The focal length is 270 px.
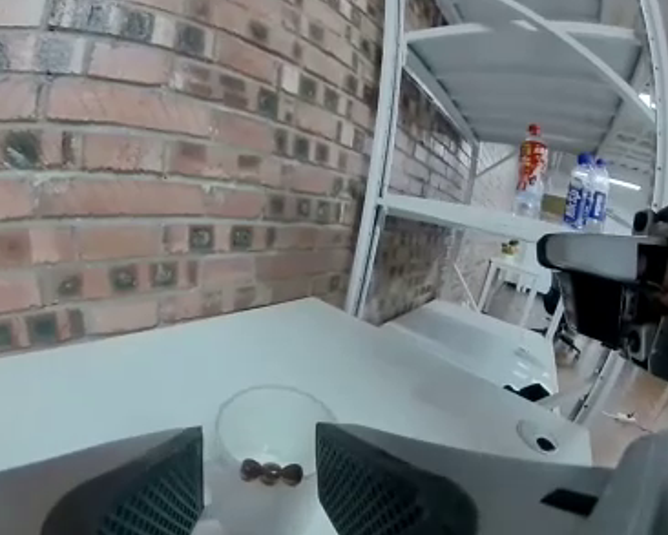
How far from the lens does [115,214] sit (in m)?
0.294

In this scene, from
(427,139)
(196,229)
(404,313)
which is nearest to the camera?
(196,229)

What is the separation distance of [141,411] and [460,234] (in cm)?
160.7

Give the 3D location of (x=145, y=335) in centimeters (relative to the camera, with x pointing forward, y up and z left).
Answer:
(35.4, -10.6, 28.9)

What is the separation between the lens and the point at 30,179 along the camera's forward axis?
19.6cm

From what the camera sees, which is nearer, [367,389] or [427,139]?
[367,389]

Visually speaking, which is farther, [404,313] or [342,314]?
[404,313]

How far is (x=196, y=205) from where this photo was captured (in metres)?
0.389

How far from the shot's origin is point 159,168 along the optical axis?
32.9 centimetres

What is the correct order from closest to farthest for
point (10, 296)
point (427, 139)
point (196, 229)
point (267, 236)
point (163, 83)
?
point (10, 296), point (163, 83), point (196, 229), point (267, 236), point (427, 139)

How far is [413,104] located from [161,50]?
0.785 meters

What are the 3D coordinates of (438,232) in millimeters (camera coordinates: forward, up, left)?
(1336, 166, -504)

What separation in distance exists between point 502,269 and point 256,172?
3626mm

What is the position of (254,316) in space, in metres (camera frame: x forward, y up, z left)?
(0.506, -0.095, 0.150)

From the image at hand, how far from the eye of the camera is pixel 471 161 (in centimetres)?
135.4

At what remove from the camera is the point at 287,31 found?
0.430 meters

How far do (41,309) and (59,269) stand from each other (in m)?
0.064

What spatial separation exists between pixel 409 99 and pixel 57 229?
0.966 meters

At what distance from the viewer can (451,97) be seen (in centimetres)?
91.9

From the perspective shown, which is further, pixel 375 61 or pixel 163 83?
pixel 375 61

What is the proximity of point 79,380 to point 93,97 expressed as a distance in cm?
36.2

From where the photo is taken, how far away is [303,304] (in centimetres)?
61.9

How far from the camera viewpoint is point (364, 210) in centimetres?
68.8
